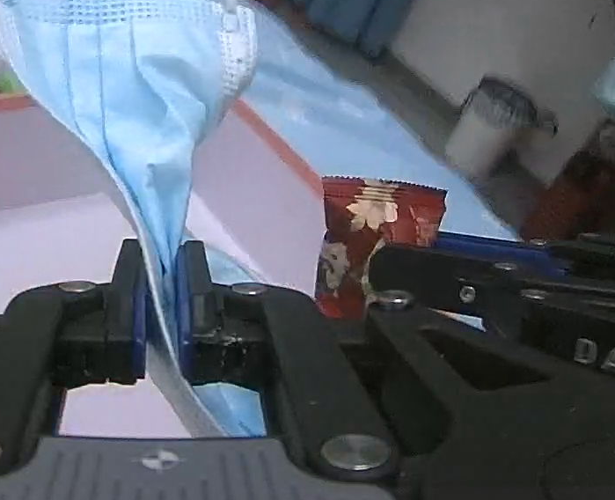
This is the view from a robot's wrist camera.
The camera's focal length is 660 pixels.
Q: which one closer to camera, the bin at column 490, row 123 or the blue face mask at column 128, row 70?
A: blue face mask
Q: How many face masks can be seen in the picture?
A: There is one face mask.
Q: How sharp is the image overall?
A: Somewhat soft and grainy.
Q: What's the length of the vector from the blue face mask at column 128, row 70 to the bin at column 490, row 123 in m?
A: 2.05
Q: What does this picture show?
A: A black robotic gripper pinches a light blue disposable face mask above a white box with an orange rim, while another gripper at the right is by a shiny red packet.
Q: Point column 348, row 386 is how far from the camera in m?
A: 0.08
